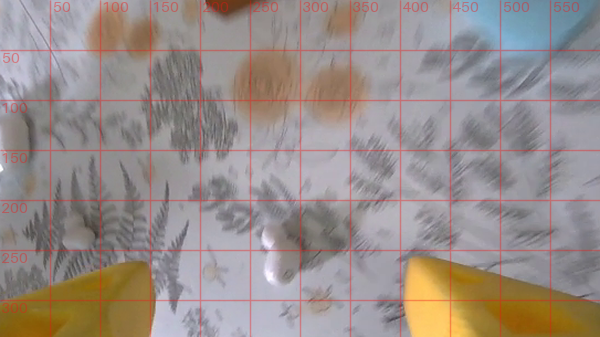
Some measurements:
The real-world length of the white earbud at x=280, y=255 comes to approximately 3 cm.
